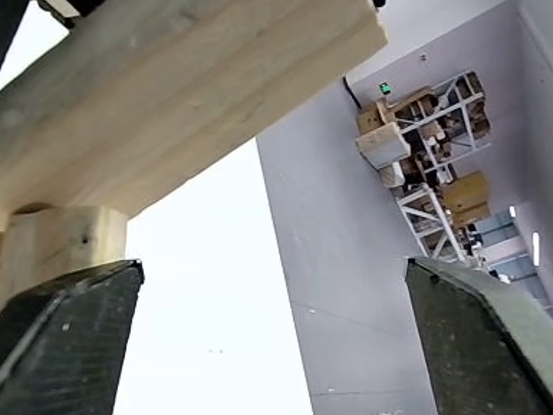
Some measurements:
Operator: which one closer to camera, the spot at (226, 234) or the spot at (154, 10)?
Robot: the spot at (154, 10)
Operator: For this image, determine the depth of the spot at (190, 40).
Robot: 7.6 cm
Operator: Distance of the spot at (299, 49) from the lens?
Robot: 8.7 cm
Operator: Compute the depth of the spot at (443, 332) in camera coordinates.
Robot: 8.2 cm
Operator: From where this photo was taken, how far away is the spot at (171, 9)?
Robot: 7.5 cm
